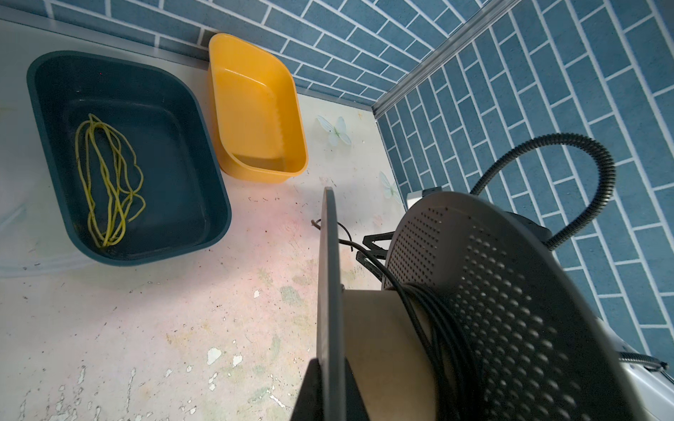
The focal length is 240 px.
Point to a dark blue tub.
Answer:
(207, 170)

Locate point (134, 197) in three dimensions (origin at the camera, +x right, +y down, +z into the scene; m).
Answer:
(-0.278, -0.016, 0.318)

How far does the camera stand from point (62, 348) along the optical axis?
0.23 meters

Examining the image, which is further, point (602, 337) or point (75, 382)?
point (75, 382)

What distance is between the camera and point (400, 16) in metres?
0.56

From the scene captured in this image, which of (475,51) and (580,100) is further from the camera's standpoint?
(475,51)

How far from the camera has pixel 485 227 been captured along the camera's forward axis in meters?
0.10

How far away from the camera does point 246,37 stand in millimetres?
477

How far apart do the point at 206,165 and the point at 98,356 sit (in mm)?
255

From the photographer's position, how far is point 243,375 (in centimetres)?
33.6

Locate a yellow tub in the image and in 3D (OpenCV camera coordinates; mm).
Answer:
(286, 119), at (-109, -178, 519)

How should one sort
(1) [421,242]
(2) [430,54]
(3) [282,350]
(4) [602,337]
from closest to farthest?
(4) [602,337] < (1) [421,242] < (3) [282,350] < (2) [430,54]

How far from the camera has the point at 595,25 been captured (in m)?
0.53

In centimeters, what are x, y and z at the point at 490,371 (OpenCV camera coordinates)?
(6.1, 6.0, 9.3)

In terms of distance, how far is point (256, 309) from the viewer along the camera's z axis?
37.9 cm

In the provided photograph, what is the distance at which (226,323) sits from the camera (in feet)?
1.13

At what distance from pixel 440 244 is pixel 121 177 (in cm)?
39.7

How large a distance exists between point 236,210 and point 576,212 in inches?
28.55

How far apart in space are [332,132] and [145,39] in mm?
399
